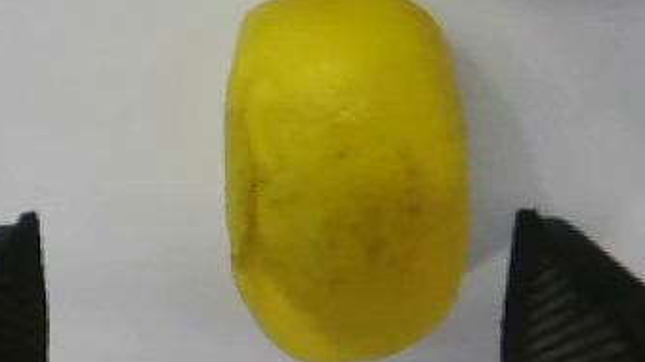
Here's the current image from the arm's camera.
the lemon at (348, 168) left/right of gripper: Right.
